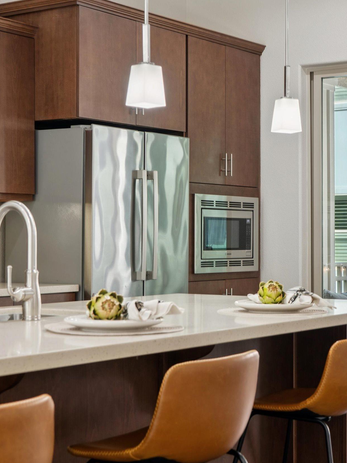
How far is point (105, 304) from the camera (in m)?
2.903
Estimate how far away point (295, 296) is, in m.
3.625
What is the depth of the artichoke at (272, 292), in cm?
366.0
